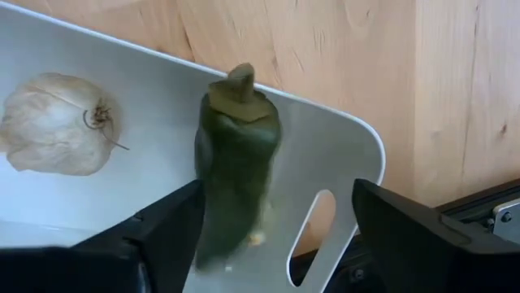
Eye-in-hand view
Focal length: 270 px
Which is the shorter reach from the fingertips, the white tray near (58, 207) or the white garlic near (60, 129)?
The white garlic
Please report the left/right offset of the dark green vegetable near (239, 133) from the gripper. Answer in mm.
Left by 18 mm
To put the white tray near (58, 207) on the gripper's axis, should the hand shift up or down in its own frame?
Down
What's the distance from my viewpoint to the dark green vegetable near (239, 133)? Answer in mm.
Approximately 95 mm
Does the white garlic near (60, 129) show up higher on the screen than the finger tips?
Yes
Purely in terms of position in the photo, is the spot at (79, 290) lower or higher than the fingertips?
Lower
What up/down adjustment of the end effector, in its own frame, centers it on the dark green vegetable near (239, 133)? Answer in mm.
Up by 27 mm
